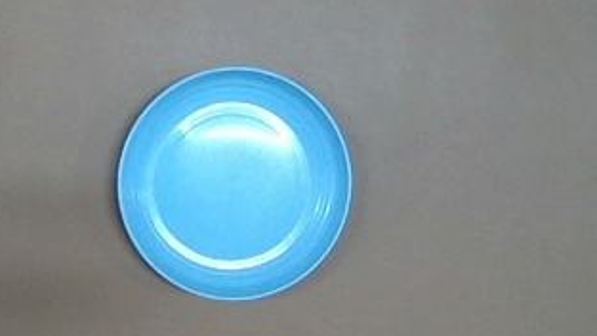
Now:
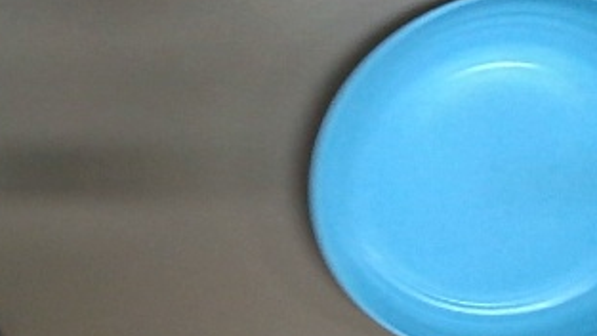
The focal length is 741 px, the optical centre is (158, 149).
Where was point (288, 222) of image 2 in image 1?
[103, 206]
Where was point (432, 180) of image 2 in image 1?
[191, 182]
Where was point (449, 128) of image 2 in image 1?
[201, 150]
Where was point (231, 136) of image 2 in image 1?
[71, 146]
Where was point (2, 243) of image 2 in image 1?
out of view
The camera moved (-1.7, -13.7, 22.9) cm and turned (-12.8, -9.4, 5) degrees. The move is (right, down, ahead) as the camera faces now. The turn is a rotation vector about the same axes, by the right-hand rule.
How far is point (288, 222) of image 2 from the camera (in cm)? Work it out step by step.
In image 1: (103, 206)
Lens distortion: small
With the camera's turn undone = (103, 206) rotated by (12.8, 9.4, -5) degrees = (223, 39)
Parallax in y = 39 - 222 = -183 px
Pixels from centre = 39 - 149 = -110 px
Depth = (focal length × move down - pixels from centre × move ahead) / parallax = (741 × (-13.7) - (-110) × 22.9) / (-183) = (-10151.7 - (-2519)) / (-183) = -7632.7 / (-183) = 41.7 cm
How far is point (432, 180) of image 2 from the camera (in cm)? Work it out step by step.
In image 1: (191, 182)
Lens distortion: small
With the camera's turn undone = (191, 182) rotated by (12.8, 9.4, -5) degrees = (312, 5)
Parallax in y = 5 - 180 = -175 px
Pixels from centre = 5 - 149 = -144 px
Depth = (focal length × move down - pixels from centre × move ahead) / parallax = (741 × (-13.7) - (-144) × 22.9) / (-175) = (-10151.7 - (-3297.6)) / (-175) = -6854.1 / (-175) = 39.2 cm
